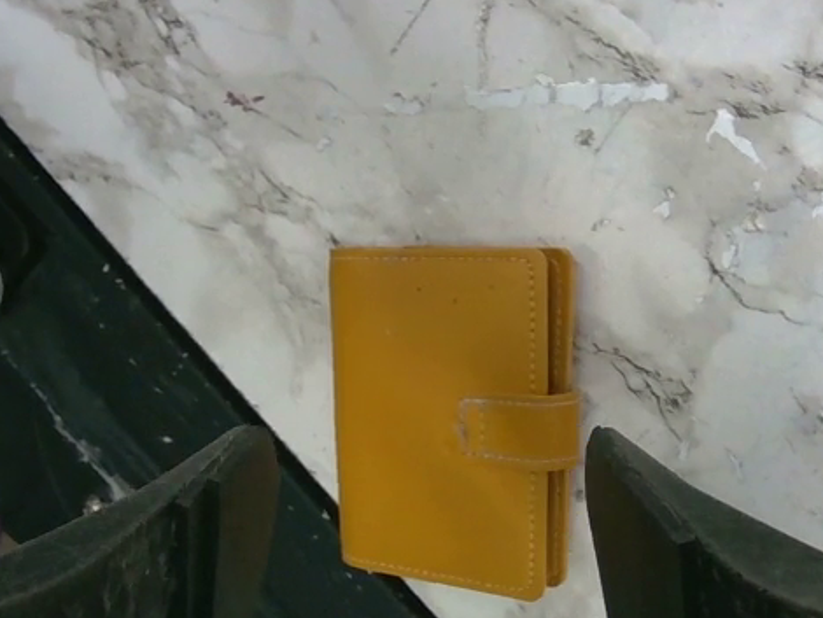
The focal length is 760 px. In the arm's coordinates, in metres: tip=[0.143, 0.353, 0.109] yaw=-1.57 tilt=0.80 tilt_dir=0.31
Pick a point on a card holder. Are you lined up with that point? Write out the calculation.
Card holder: at (452, 316)
Going straight down, the gripper lands at: (512, 384)
Gap right in the image ≈ -0.017 m
Gap up in the image ≈ 0.019 m
Image right, in the arm's axes = (cos(yaw), sin(yaw)) = (cos(-1.57), sin(-1.57)) = (0.001, -1.000)
Image up, in the arm's axes = (-sin(yaw), cos(yaw)) = (1.000, 0.001)
Move = gap right × image right + gap up × image up = -0.017 × (0.001, -1.000) + 0.019 × (1.000, 0.001) = (0.019, 0.017) m
New position = tip + move = (0.143, 0.353) + (0.019, 0.017) = (0.162, 0.370) m
Distance to move = √(0.019² + 0.017²) = 0.025 m
Lined up (within 0.02 m)? 0.025 ≥ 0.02, so no
